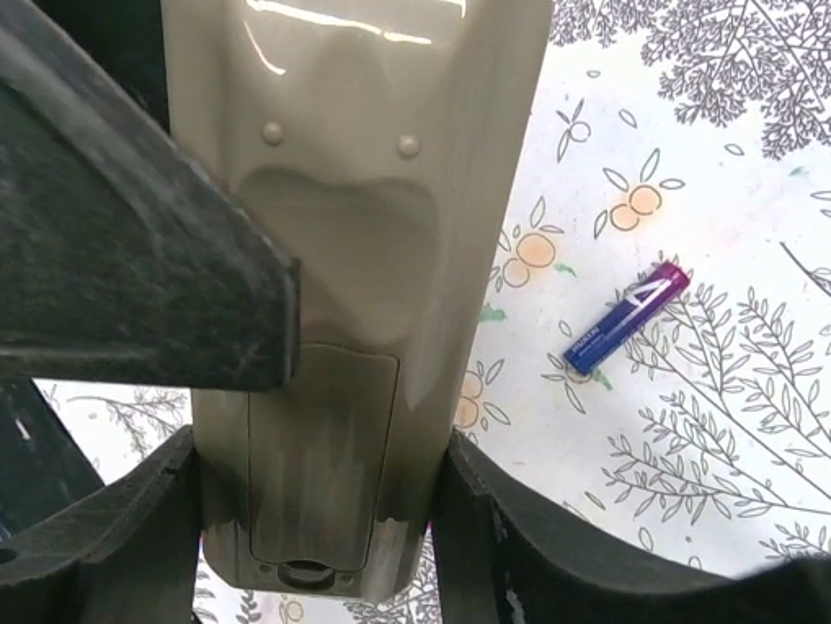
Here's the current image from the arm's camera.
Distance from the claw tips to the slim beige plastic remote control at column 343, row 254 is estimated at 6.7cm.
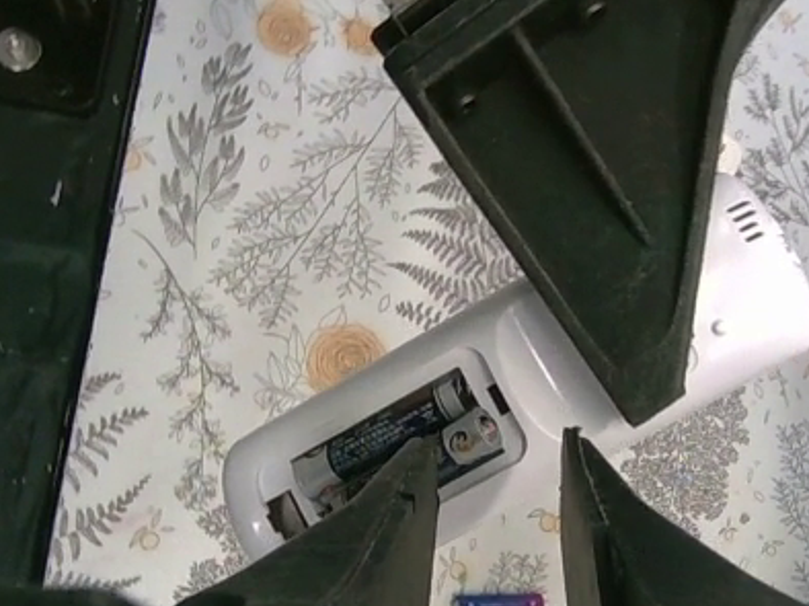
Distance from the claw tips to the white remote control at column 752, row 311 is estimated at 6.1cm.
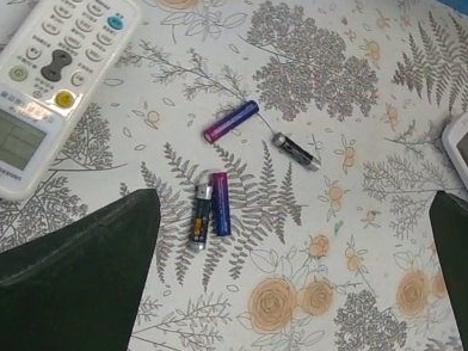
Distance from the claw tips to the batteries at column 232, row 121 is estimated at 17.9cm.
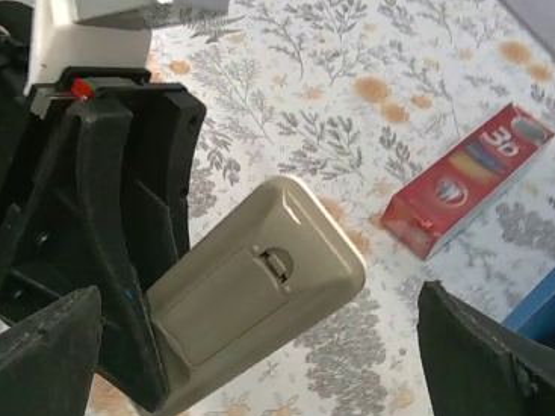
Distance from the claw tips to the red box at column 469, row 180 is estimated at 43.3cm.
